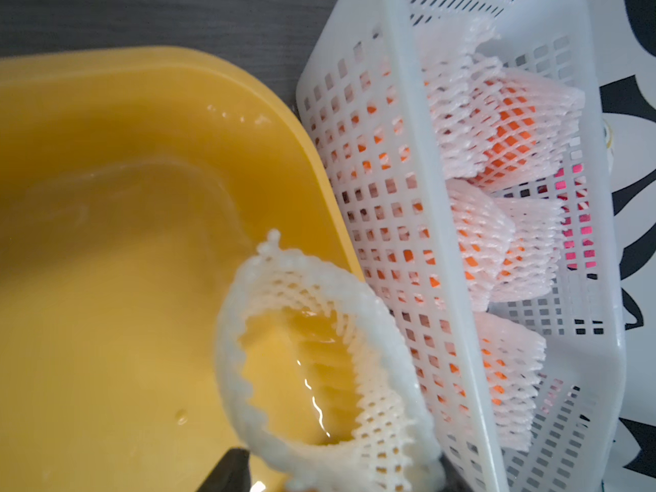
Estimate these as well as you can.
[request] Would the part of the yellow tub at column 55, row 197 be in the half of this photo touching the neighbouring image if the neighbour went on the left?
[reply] Yes.
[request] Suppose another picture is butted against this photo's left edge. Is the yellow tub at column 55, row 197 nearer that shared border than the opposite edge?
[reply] Yes.
